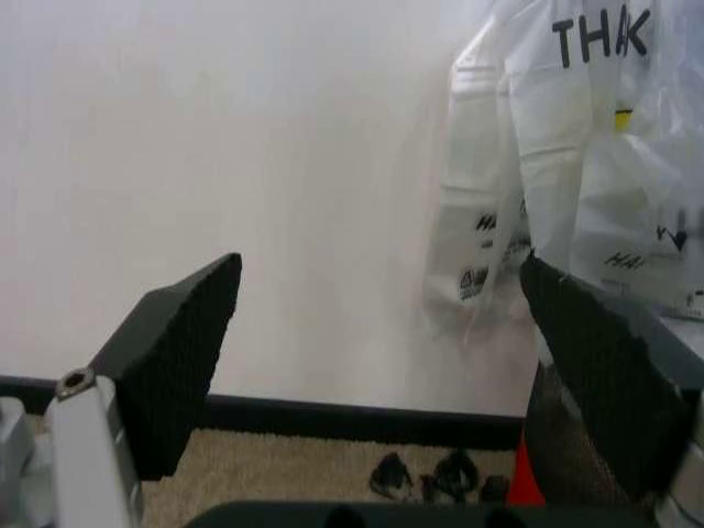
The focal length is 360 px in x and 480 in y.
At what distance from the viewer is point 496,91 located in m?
0.354

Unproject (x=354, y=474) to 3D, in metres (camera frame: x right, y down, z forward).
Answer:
(0.005, 0.228, 0.524)

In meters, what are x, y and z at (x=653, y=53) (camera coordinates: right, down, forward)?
(0.293, -0.155, 0.345)

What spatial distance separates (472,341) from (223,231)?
0.352 metres

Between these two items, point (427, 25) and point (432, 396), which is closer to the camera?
point (427, 25)

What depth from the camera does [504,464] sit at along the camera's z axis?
557mm

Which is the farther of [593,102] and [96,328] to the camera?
[96,328]

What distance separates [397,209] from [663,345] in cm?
35.2

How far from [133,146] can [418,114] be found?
32.4 cm

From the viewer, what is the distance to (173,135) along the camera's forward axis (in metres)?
0.400

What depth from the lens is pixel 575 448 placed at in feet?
1.181

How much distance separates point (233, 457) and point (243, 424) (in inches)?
1.49

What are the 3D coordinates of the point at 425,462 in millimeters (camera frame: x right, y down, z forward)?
(113, 225, 548)

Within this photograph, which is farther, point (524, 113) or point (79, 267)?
point (79, 267)

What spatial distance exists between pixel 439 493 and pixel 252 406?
0.955ft

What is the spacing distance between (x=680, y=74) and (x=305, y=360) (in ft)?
1.590

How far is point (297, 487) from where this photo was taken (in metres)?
0.505

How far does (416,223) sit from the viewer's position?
43.6 cm

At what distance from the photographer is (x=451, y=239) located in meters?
0.406

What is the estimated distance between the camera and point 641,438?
85mm

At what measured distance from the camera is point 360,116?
0.392 m
